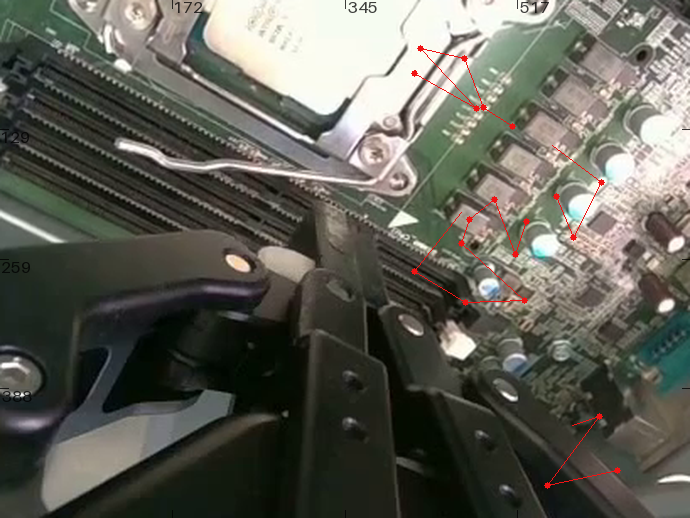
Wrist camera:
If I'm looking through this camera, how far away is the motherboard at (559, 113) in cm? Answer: 18.4
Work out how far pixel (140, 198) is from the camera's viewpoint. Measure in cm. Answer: 18.9
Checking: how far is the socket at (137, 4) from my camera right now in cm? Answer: 15.9
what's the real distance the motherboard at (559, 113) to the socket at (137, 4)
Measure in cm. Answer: 11.2
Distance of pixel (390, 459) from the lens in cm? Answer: 8.1
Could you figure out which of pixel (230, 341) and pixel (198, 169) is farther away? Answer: pixel (198, 169)
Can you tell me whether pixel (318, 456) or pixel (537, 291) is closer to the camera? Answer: pixel (318, 456)
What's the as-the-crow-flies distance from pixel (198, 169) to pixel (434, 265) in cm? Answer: 7.7
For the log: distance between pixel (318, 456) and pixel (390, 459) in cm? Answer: 1.1
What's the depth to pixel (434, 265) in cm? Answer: 20.7
